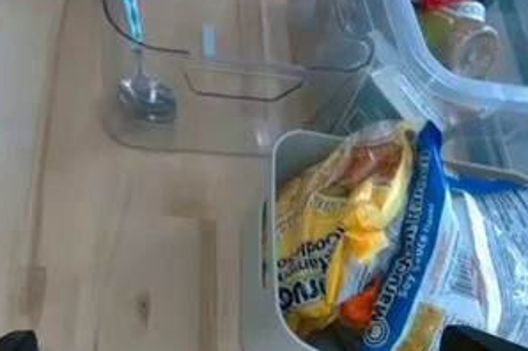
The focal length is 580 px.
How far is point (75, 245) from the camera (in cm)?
36.9
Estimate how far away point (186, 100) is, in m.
0.438
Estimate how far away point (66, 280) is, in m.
0.357
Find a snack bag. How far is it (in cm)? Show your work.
Pixel: (341, 202)
Edge pixels: (309, 332), (355, 135)
Apparent size = sqrt((355 - 309)^2 + (332 - 135)^2) = 202 px
Physical size: about 11.6 cm
Distance = focal length * physical size / apparent size = 580 * 11.6 / 202 = 33.3 cm
